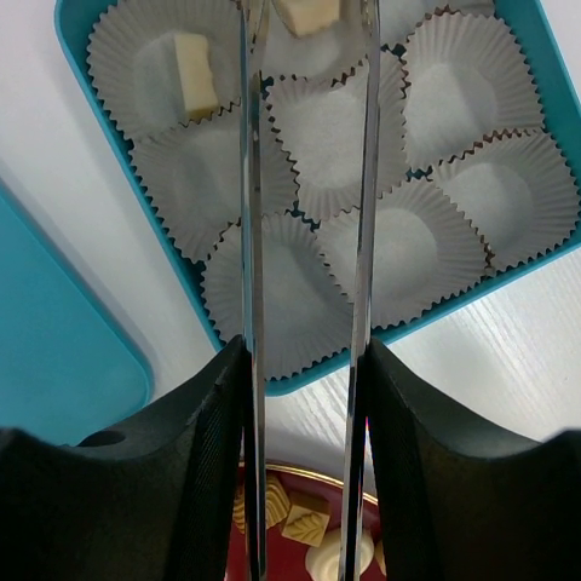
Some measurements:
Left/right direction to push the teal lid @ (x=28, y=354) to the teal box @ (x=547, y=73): right.
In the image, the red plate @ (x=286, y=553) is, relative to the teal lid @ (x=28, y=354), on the right.
